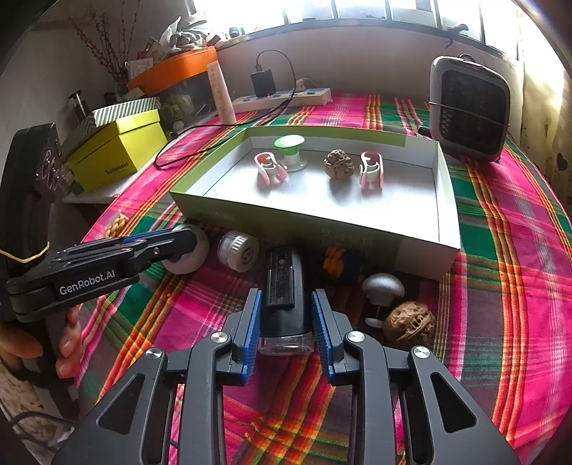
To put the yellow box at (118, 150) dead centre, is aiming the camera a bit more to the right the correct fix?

no

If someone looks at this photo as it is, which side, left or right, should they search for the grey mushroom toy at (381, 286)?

right

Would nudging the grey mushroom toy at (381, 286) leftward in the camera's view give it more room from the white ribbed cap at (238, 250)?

no

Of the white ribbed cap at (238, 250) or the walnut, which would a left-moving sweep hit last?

the white ribbed cap

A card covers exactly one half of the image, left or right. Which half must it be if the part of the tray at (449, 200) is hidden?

right

